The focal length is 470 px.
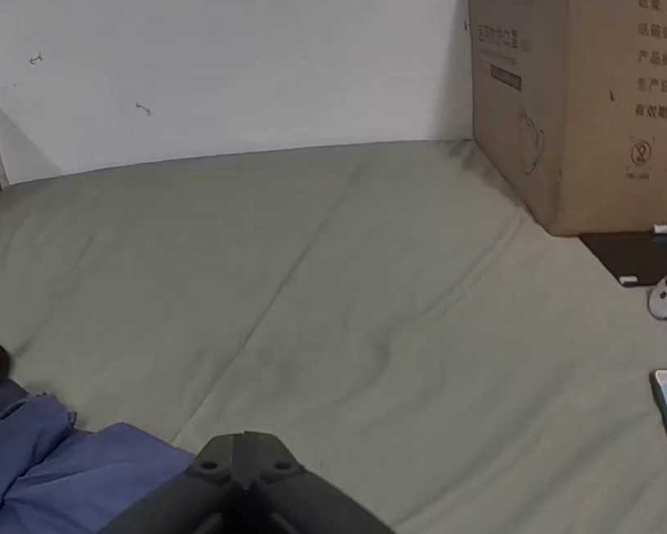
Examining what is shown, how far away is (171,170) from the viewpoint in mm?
1191

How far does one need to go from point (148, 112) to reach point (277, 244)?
776 mm

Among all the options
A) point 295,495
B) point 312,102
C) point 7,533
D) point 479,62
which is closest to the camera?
point 295,495

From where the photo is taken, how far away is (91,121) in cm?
124.3

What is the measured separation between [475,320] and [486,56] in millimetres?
746

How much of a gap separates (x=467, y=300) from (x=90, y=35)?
123.5 centimetres

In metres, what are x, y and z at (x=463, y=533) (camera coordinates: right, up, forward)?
(0.108, -0.203, 0.319)

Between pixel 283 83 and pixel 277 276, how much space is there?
74.0 centimetres

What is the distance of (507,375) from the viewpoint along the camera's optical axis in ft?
1.534

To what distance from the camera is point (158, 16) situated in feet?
3.591

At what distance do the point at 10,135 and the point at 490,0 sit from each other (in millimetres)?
1487

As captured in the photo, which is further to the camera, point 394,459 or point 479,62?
point 479,62

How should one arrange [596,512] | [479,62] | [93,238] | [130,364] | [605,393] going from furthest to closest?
1. [479,62]
2. [93,238]
3. [130,364]
4. [605,393]
5. [596,512]

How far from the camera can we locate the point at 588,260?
0.653 metres

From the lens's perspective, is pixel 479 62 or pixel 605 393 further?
pixel 479 62

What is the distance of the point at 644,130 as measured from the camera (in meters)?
0.628

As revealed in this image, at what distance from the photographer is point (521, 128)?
84.7cm

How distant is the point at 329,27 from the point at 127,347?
971 millimetres

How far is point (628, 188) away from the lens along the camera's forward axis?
2.225 feet

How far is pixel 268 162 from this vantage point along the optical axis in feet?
3.836

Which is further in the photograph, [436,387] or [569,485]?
[436,387]

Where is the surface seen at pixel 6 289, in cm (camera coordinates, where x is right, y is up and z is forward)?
(-55.7, -4.5, 66.6)

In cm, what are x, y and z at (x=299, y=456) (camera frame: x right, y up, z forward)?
(-2.5, -16.7, 39.2)
